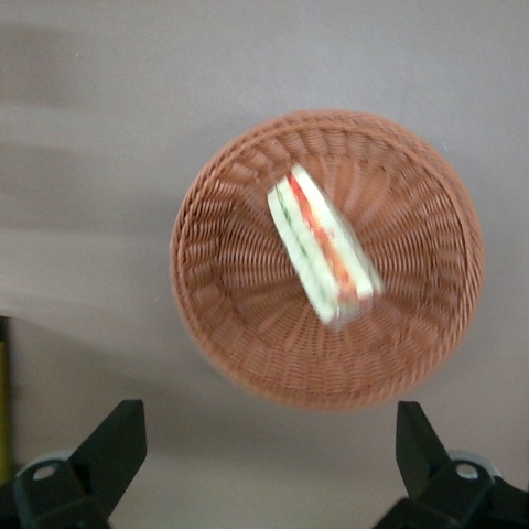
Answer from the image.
the basket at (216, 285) lateral side vs the fingertips	Left
the sandwich vertical displacement from TCP boresight, wrist camera	Up 4.1 cm
the sandwich side relative to gripper (left/right)	Right
forward reach from the jaw tips to the sandwich	19.2 cm
the basket range from camera	44.7 cm
